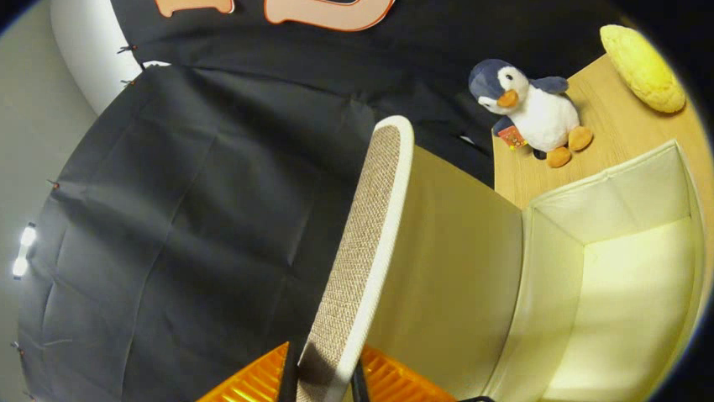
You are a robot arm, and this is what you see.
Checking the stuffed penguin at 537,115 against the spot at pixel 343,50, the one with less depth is the stuffed penguin at 537,115.
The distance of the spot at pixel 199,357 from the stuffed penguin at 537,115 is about 1.044 m.
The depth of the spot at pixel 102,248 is 0.623 m.
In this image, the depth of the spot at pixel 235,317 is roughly 0.651 m.
